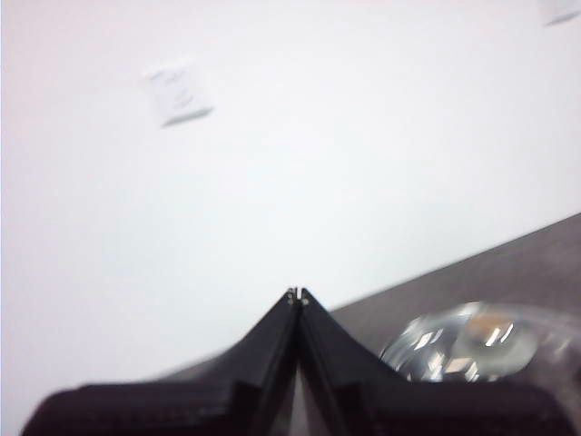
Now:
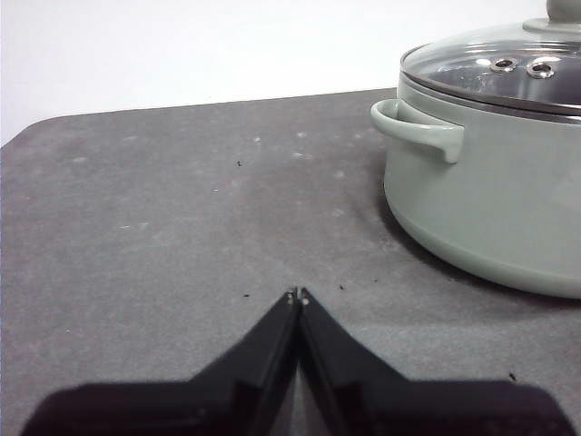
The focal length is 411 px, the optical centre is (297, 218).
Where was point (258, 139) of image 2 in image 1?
hidden
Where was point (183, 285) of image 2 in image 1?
out of view
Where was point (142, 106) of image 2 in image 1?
[147, 377]
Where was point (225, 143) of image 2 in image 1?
hidden
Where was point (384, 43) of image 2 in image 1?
[340, 264]
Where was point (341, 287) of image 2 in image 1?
out of view
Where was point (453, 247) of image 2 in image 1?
out of view
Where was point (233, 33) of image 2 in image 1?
[216, 295]
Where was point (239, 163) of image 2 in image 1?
out of view
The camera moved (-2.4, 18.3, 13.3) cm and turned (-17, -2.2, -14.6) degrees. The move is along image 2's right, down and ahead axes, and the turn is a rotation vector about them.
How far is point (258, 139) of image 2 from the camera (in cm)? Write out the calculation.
Match in image 1: hidden, so can't triangulate
Depth by eye ~ 59.0 cm
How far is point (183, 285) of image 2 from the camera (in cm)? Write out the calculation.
Match in image 1: out of view, so can't triangulate
Depth by eye ~ 32.5 cm
